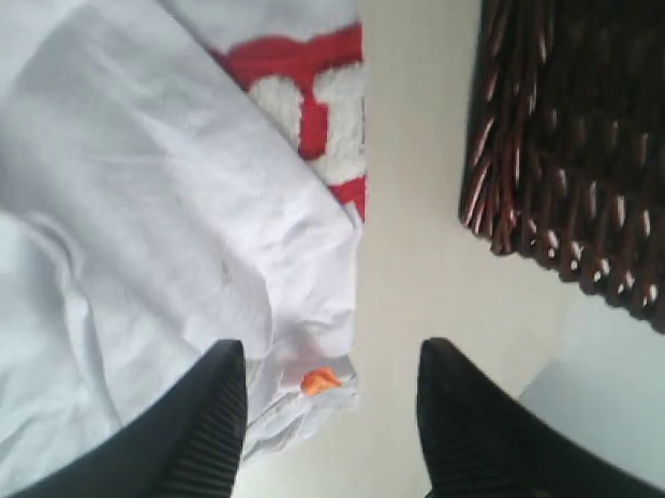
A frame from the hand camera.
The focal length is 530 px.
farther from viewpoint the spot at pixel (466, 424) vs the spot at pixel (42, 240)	the spot at pixel (42, 240)
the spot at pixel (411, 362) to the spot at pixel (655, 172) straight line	25 cm
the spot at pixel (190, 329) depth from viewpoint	21 cm
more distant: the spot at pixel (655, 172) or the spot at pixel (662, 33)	the spot at pixel (655, 172)
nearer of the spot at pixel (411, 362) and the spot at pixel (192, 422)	the spot at pixel (192, 422)
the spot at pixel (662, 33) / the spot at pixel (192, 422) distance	22 cm
